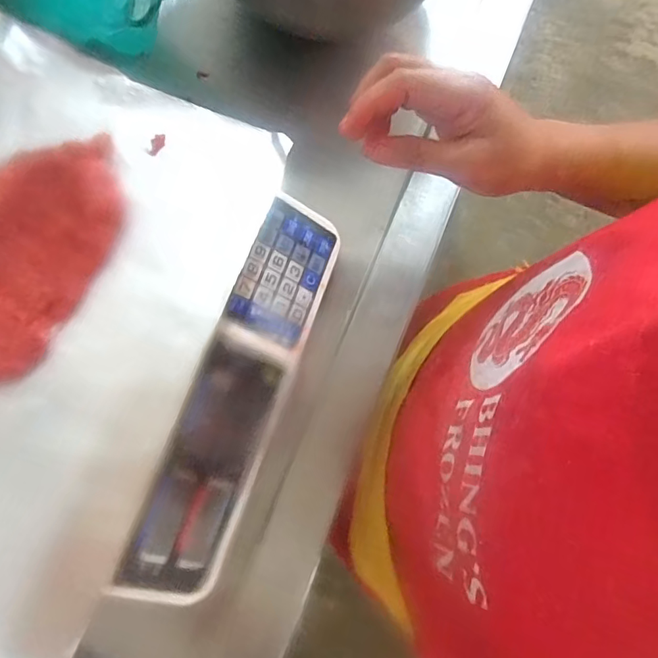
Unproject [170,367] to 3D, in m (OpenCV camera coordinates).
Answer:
(-0.113, 0.027, 0.362)

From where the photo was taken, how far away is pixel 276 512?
615mm

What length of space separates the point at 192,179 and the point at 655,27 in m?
1.771

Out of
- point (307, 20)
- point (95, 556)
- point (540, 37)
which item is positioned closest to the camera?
point (95, 556)

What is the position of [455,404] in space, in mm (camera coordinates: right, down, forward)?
(75, 44, 313)

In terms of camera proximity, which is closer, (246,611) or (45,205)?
(45,205)

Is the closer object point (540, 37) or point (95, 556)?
point (95, 556)

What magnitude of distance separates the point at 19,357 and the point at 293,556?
381 mm

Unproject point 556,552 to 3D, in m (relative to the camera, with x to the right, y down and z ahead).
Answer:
(0.081, 0.079, 0.191)

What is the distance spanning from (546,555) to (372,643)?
1.420ft

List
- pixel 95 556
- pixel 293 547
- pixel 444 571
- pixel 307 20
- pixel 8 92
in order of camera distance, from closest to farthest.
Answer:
pixel 444 571
pixel 95 556
pixel 8 92
pixel 307 20
pixel 293 547

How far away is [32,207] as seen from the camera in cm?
36.5

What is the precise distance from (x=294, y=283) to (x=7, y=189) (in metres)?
0.228

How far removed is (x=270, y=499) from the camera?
24.35 inches

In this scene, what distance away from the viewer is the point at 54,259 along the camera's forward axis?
0.367 m

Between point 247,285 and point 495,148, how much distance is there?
21.4 centimetres

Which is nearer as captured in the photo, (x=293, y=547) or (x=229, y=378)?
(x=229, y=378)

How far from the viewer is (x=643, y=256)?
22.2cm

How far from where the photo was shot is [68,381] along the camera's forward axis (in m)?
0.348

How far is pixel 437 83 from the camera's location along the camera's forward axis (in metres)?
0.277

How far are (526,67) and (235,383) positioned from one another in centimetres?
151.7

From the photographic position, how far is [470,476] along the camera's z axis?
254 millimetres

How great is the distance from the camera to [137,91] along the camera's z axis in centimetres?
40.0
